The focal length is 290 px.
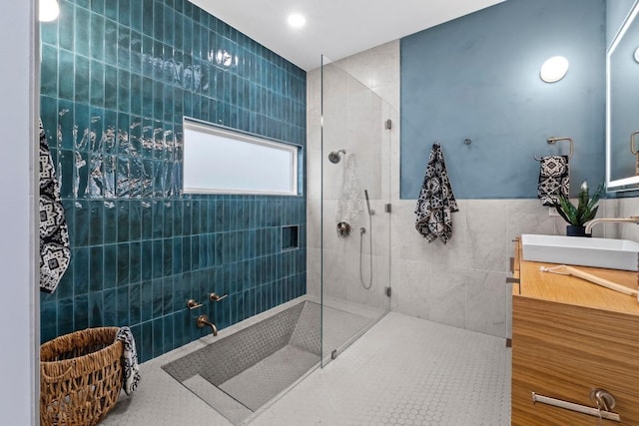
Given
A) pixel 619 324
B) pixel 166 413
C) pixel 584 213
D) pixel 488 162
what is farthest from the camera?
pixel 488 162

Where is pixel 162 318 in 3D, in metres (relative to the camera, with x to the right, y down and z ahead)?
(-1.06, 0.72, 1.95)

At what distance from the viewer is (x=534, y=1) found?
2.03 metres

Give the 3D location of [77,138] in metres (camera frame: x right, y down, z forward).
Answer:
(-1.32, -0.41, 1.57)

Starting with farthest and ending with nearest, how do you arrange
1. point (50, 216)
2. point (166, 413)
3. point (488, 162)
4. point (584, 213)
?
point (488, 162) → point (584, 213) → point (166, 413) → point (50, 216)

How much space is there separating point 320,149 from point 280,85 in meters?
1.13

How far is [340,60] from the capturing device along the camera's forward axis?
9.79 ft

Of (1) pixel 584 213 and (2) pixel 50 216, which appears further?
(1) pixel 584 213

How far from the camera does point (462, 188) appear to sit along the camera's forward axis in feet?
7.67

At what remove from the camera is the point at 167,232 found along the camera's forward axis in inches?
78.1

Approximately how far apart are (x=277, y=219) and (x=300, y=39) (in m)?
1.68

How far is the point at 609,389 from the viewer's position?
0.70 meters

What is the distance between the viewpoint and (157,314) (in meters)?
1.93

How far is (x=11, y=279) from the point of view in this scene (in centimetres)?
31

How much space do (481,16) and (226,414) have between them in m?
3.15

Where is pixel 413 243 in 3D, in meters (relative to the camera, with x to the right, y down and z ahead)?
(0.84, 0.27, 2.56)

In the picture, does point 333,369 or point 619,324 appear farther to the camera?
point 333,369

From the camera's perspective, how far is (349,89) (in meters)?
2.24

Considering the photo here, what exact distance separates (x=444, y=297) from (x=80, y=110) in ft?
9.20

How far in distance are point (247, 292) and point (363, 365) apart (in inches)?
46.9

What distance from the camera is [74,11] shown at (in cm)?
156

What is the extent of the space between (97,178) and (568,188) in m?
2.89
